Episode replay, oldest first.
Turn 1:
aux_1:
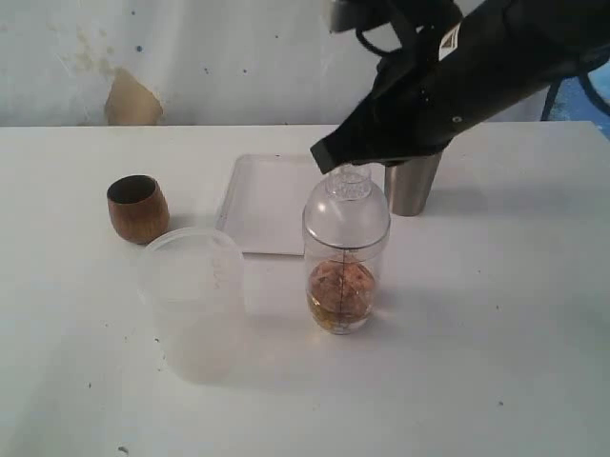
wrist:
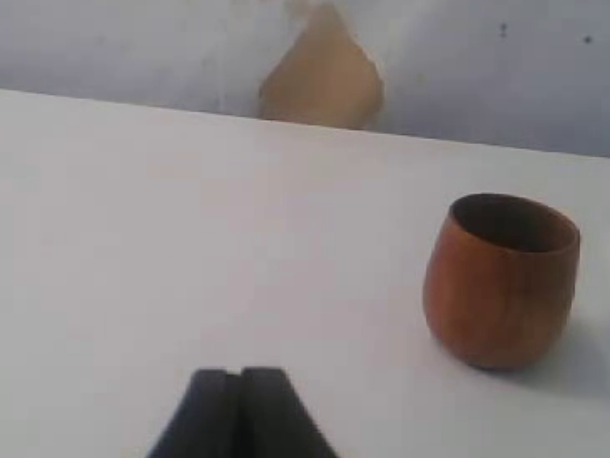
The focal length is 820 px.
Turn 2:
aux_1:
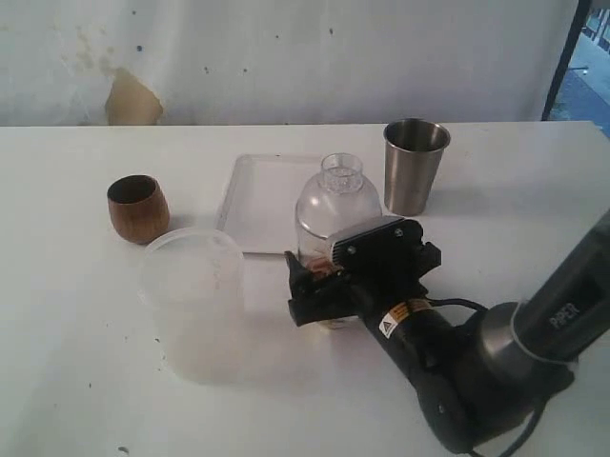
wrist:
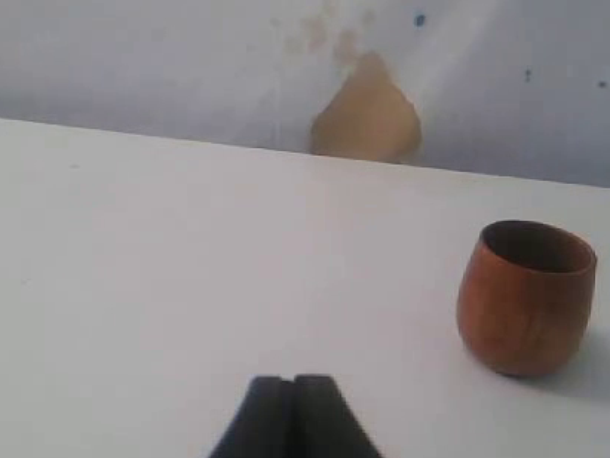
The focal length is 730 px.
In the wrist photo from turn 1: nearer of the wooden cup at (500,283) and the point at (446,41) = The wooden cup at (500,283)
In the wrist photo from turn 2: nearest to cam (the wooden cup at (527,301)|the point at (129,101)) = The wooden cup at (527,301)
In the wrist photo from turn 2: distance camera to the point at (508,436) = 0.34 metres
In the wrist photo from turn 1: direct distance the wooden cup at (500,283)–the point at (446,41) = 0.31 metres
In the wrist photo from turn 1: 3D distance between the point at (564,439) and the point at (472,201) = 0.11 metres
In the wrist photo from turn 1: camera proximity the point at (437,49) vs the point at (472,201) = The point at (472,201)
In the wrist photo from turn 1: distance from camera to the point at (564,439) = 0.35 metres
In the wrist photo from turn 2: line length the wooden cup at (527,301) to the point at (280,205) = 0.23 metres
